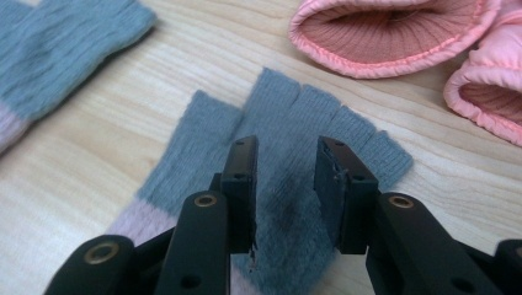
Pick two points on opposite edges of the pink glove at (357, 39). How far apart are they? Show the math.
Actual span ≈ 9.3 cm
Opposite edges: (291, 39), (477, 39)
Span in pixels = 477 − 291 = 186 px
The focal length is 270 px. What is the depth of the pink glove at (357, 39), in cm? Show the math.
Depth = focal length × actual span ÷ span in pixels = 270 × 9.3 ÷ 186 = 13.5 cm
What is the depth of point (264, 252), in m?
0.100
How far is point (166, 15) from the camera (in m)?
0.192
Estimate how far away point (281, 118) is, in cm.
13.5
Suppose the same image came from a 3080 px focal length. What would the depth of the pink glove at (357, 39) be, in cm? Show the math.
Depth = focal length × actual span ÷ span in pixels = 3080 × 9.3 ÷ 186 = 154.0 cm
